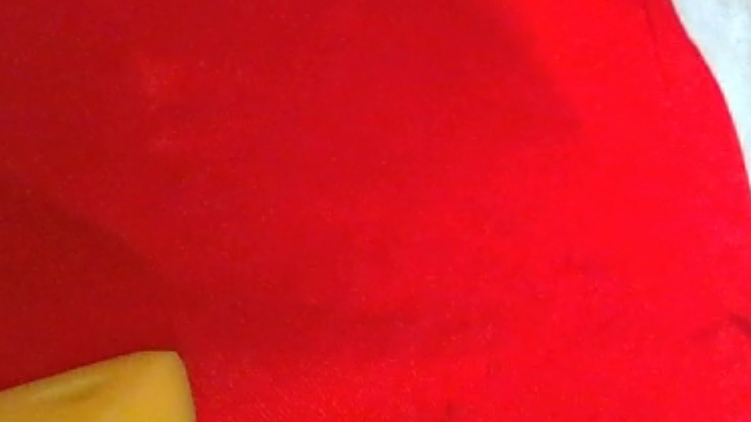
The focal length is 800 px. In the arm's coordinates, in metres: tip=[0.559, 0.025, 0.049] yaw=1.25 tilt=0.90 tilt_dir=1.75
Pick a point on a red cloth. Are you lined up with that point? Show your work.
Red cloth: pixel (269, 55)
Going straight down, the gripper lands at: (325, 336)
Offset right in the image ≈ -0.007 m
Offset up in the image ≈ 0.040 m
Image right, in the arm's axes = (cos(yaw), sin(yaw)) = (cos(1.25), sin(1.25)) = (0.315, 0.949)
Image up, in the arm's axes = (-sin(yaw), cos(yaw)) = (-0.949, 0.315)
Move = offset right * image right + offset up * image up = -0.007 * (0.315, 0.949) + 0.040 * (-0.949, 0.315) = (-0.040, 0.006) m
Goal = tip + move = (0.559, 0.025) + (-0.040, 0.006) = (0.519, 0.031) m
Distance to move = sqrt((-0.040)^2 + 0.006^2) = 0.040 m
Lined up (within 0.02 m)? 0.040 >= 0.02, so no
